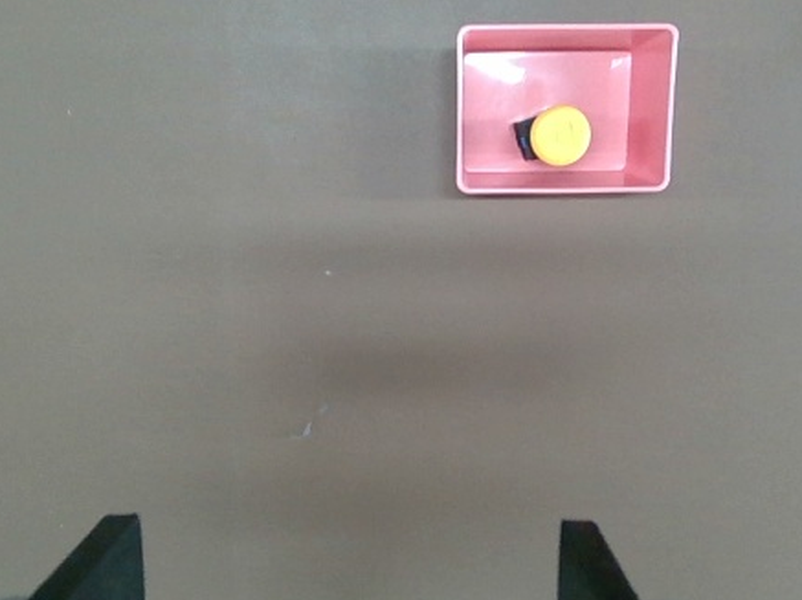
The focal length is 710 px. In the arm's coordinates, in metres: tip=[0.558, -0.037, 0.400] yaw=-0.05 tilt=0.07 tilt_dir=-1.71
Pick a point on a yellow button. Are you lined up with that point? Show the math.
Yellow button: pixel (560, 131)
Spot straight below the gripper: (389, 262)
Offset right in the image ≈ 0.114 m
Offset up in the image ≈ 0.099 m
Image right, in the arm's axes = (cos(yaw), sin(yaw)) = (cos(-0.05), sin(-0.05)) = (0.999, -0.050)
Image up, in the arm's axes = (-sin(yaw), cos(yaw)) = (0.050, 0.999)
Move = offset right × image right + offset up × image up = 0.114 × (0.999, -0.050) + 0.099 × (0.050, 0.999) = (0.119, 0.093) m
New position = tip + move = (0.558, -0.037) + (0.119, 0.093) = (0.677, 0.056) m
Length of the move = √(0.119² + 0.093²) = 0.151 m
Lined up (within 0.02 m)? 0.151 ≥ 0.02, so no
